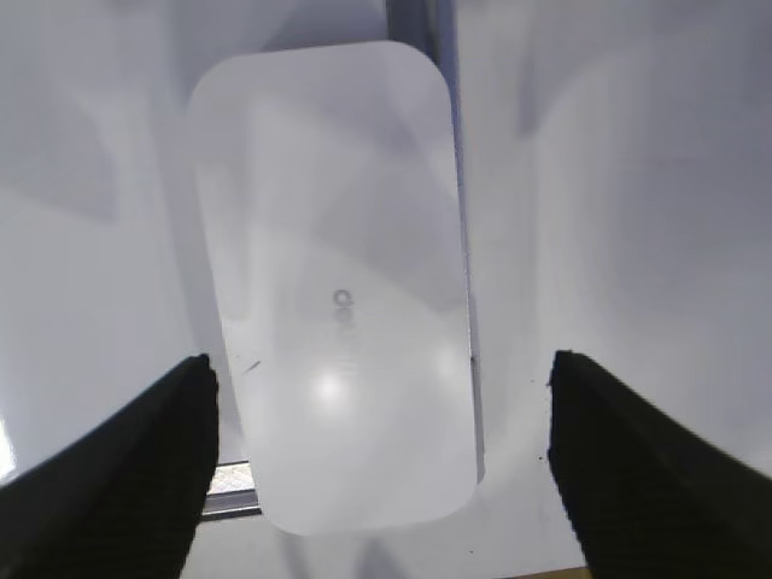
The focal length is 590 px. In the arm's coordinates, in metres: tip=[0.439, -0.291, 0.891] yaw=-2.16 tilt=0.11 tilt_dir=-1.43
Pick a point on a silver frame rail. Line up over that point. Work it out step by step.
Silver frame rail: at (416, 22)
Going straight down, the gripper lands at: (369, 321)
Gap right in the picture: about 0.017 m
Gap up in the picture: about 0.073 m
Picture right, in the arm's axes = (cos(yaw), sin(yaw)) = (cos(-2.16), sin(-2.16)) = (-0.556, -0.831)
Picture up, in the arm's axes = (-sin(yaw), cos(yaw)) = (0.831, -0.556)
Move = gap right * picture right + gap up * picture up = 0.017 * (-0.556, -0.831) + 0.073 * (0.831, -0.556) = (0.051, -0.055) m
Target = tip + move = (0.439, -0.291) + (0.051, -0.055) = (0.490, -0.346) m
Length of the move = sqrt(0.051^2 + (-0.055)^2) = 0.075 m
Lined up before the move (within 0.02 m)? 0.075 >= 0.02, so no
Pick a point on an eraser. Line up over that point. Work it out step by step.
Eraser: at (337, 282)
Going straight down, the gripper lands at: (369, 321)
Gap right in the picture: about -0.008 m
Gap up in the picture: about 0.010 m
Picture right, in the arm's axes = (cos(yaw), sin(yaw)) = (cos(-2.16), sin(-2.16)) = (-0.556, -0.831)
Picture up, in the arm's axes = (-sin(yaw), cos(yaw)) = (0.831, -0.556)
Move = gap right * picture right + gap up * picture up = -0.008 * (-0.556, -0.831) + 0.010 * (0.831, -0.556) = (0.013, 0.001) m
Target = tip + move = (0.439, -0.291) + (0.013, 0.001) = (0.452, -0.290) m
Length of the move = sqrt(0.013^2 + 0.001^2) = 0.013 m
Lined up before the move (within 0.02 m)? 0.013 < 0.02, so yes
